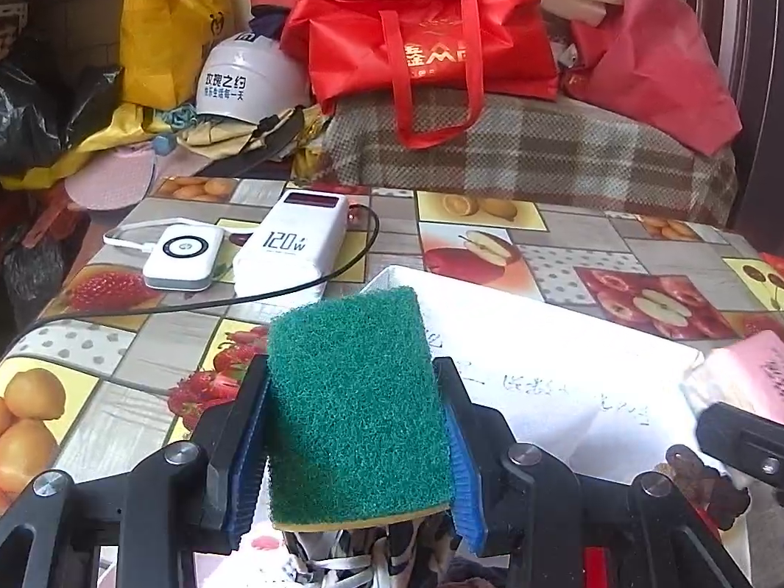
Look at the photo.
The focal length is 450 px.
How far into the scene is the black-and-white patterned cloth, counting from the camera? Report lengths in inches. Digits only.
3.8
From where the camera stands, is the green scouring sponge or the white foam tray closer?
green scouring sponge
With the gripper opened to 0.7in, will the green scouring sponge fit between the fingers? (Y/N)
N
